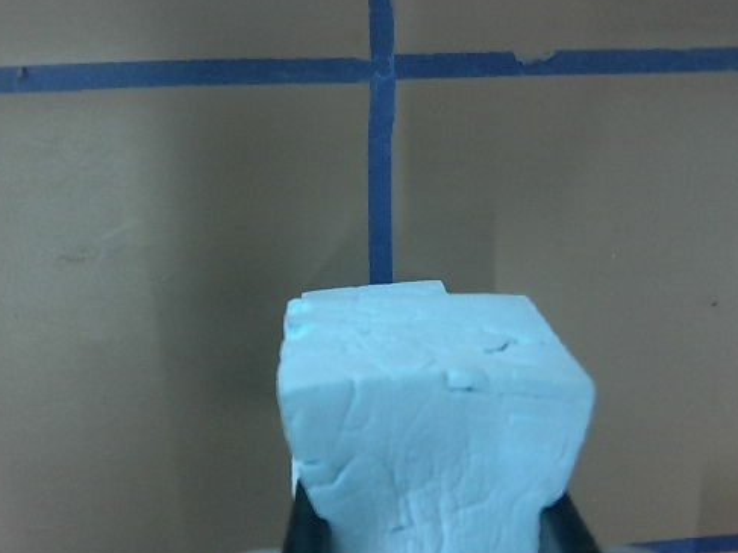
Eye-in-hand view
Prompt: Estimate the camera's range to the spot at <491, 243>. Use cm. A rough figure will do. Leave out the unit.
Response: 30

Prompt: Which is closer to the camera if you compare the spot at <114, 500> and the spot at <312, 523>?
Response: spot at <312, 523>

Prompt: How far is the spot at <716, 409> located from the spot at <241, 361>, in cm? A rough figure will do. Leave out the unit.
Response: 22

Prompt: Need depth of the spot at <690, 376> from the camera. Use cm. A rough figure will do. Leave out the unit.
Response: 33

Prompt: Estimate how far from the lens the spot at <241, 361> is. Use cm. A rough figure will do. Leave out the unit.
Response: 31

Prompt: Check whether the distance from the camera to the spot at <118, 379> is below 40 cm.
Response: Yes.

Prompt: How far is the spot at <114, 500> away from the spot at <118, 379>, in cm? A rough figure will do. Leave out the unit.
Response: 6

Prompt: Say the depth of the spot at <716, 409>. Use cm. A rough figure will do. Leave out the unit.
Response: 33

